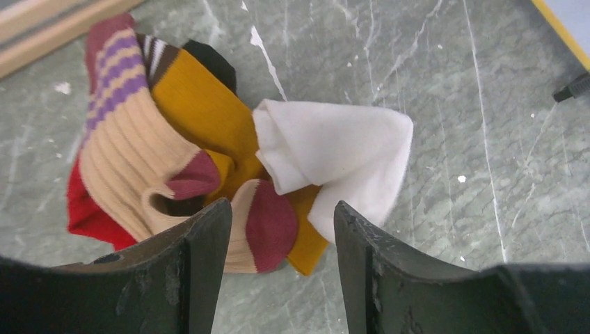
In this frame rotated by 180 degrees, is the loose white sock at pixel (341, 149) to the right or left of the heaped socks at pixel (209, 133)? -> Left
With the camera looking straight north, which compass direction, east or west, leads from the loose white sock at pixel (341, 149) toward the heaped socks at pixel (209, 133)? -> West
